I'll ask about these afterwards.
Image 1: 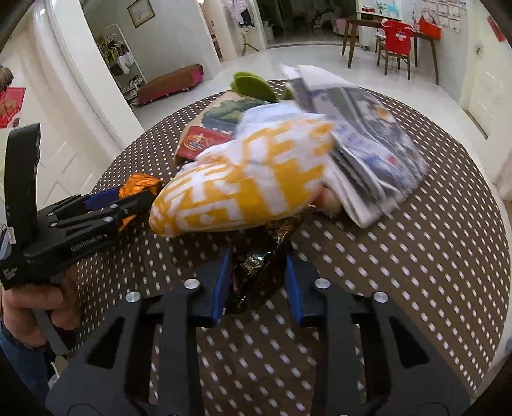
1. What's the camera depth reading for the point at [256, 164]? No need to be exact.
Approximately 9 cm.
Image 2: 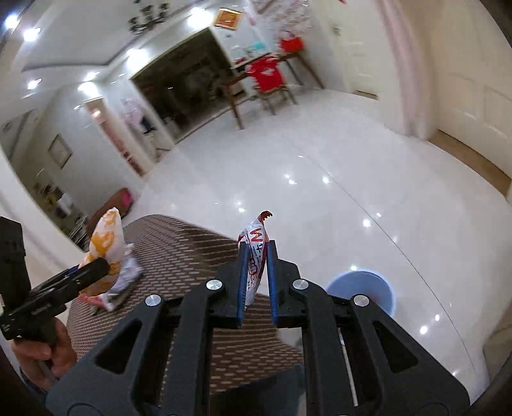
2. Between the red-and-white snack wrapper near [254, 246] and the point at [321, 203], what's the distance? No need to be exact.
They're about 107 cm apart.
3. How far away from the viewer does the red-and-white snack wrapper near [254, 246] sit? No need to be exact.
Estimated at 11 cm.
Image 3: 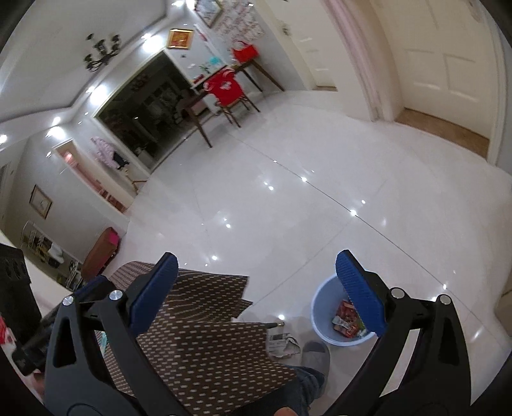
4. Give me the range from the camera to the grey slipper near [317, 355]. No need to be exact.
About 52 cm from the camera.
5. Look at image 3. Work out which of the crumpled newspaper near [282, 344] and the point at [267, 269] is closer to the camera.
the crumpled newspaper near [282, 344]
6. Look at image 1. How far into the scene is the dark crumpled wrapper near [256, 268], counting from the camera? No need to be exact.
Its depth is about 10 cm.
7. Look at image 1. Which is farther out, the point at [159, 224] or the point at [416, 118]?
It's the point at [416, 118].
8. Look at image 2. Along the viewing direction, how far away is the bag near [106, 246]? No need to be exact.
It's about 13 cm away.
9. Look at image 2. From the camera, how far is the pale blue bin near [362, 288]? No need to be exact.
Around 54 cm.
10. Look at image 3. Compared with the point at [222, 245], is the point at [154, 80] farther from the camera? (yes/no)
Yes
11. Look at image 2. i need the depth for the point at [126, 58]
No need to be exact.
Roughly 270 cm from the viewpoint.
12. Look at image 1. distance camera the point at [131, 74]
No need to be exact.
I'd say 243 cm.
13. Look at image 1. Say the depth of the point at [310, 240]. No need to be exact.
Depth: 12 cm.
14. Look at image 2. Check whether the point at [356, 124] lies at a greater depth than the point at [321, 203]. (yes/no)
Yes
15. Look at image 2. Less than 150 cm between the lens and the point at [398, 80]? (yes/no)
Yes
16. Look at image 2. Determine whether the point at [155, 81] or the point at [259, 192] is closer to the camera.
Going with the point at [259, 192].
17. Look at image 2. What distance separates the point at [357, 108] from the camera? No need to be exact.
Its depth is about 172 cm.
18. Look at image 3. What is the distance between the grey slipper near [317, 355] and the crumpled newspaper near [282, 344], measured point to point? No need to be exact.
About 21 cm apart.
